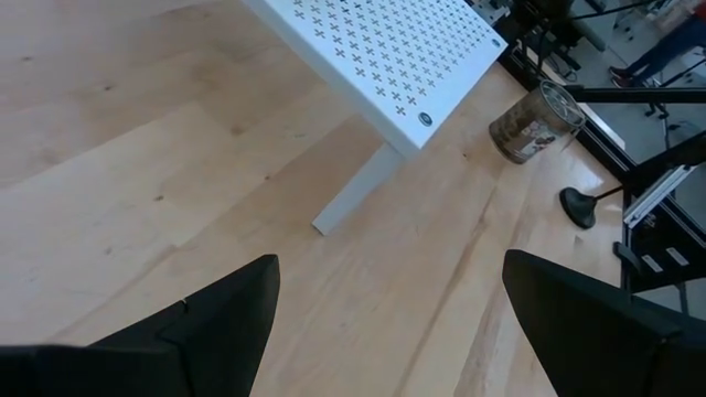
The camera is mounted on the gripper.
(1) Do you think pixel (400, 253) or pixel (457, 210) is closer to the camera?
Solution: Pixel (400, 253)
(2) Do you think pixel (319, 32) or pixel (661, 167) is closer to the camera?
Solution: Pixel (319, 32)
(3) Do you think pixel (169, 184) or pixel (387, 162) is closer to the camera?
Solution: Pixel (387, 162)
